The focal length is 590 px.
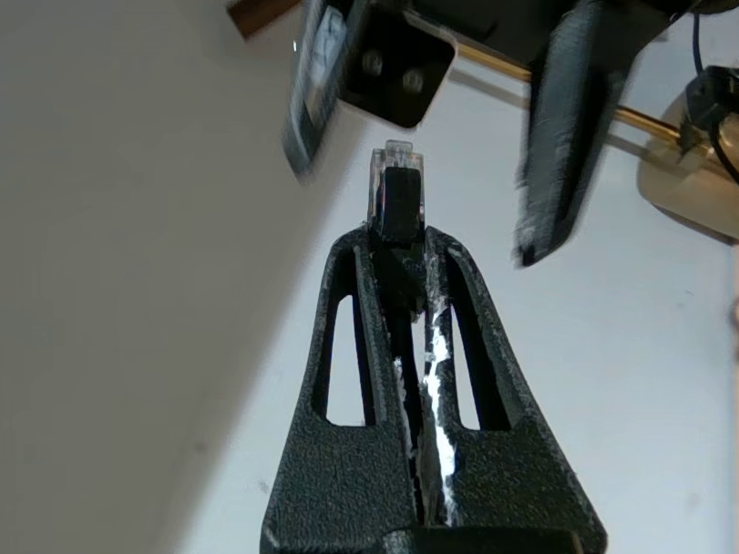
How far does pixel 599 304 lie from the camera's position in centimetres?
48.7

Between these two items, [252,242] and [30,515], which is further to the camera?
[252,242]

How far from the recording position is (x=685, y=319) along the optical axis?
505 millimetres

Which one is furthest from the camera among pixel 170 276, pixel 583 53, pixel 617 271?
pixel 617 271

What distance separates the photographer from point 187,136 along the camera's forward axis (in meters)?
0.452

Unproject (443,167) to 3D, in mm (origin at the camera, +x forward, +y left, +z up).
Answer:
(507, -62, 93)

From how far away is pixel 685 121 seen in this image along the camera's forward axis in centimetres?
50.8

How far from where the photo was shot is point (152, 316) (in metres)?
0.386

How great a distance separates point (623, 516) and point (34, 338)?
1.344 feet

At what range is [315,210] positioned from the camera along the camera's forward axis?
0.458 m

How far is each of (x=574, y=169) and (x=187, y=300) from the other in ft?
0.996

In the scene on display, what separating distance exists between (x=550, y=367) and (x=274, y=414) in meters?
0.211

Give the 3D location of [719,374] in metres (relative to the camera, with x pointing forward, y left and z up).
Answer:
(0.491, -0.285, -0.080)

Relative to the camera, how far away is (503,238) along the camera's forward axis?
0.492 metres

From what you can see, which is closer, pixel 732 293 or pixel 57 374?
pixel 57 374

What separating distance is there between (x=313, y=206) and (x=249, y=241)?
0.060 metres

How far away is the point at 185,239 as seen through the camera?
16.39 inches

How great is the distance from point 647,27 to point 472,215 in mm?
327

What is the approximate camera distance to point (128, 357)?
371 mm

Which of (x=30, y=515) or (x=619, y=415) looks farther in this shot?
(x=619, y=415)

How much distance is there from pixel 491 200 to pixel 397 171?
397mm

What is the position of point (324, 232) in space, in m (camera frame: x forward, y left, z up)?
(0.451, 0.034, 0.033)

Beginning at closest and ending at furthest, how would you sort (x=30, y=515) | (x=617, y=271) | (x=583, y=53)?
(x=583, y=53) → (x=30, y=515) → (x=617, y=271)
